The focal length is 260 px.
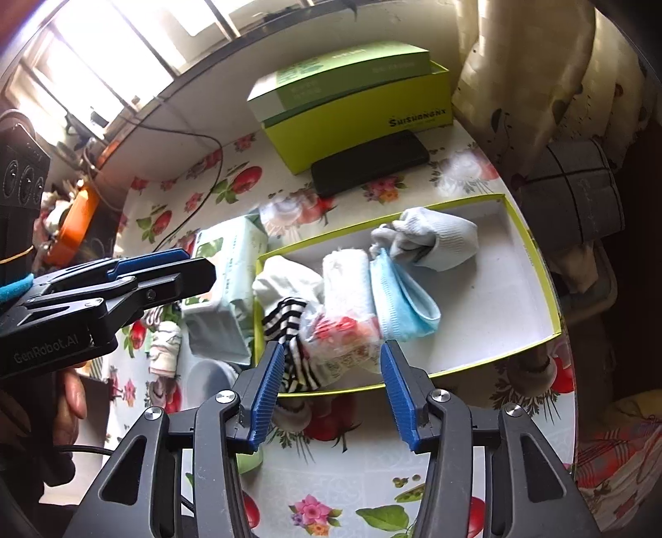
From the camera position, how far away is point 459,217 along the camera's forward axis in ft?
0.79

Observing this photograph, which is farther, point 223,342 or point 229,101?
point 229,101

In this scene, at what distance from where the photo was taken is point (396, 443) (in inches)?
7.60

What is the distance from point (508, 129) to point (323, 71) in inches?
12.49

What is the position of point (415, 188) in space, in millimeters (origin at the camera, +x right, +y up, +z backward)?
(106, 116, -289)

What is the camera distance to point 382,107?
28.6 centimetres

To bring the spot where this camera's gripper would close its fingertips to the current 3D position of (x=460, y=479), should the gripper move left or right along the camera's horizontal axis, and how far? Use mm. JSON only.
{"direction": "right", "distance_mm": 31}

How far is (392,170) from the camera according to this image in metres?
0.31

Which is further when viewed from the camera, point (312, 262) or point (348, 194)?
point (348, 194)

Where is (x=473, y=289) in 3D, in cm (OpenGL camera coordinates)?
(13.8, -0.8, -21.7)

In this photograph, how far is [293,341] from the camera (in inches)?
8.25

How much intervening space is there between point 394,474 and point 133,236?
0.68 meters

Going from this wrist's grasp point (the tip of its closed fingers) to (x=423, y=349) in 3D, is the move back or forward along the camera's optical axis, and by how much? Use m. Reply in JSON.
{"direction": "forward", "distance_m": 0.086}

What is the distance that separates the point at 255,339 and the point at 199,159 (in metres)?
0.50

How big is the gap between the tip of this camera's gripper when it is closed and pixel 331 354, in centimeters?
7.1

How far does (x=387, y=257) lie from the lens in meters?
0.22

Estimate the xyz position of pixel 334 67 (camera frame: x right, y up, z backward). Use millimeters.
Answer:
(5, 261, -229)

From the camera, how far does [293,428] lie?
0.23m

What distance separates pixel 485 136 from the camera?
30.0 cm

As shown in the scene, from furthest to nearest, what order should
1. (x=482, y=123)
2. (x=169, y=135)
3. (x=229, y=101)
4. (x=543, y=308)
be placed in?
(x=169, y=135) > (x=229, y=101) > (x=482, y=123) > (x=543, y=308)

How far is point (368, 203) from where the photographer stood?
0.994ft

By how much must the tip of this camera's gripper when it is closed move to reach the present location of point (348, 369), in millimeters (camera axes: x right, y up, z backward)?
(14, -38, -77)

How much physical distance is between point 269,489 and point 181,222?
0.49 meters

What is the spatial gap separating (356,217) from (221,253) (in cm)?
16.4

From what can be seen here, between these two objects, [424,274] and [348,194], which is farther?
[348,194]

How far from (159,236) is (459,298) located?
0.57 metres

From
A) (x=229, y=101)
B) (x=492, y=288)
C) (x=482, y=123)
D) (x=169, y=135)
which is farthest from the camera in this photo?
(x=169, y=135)
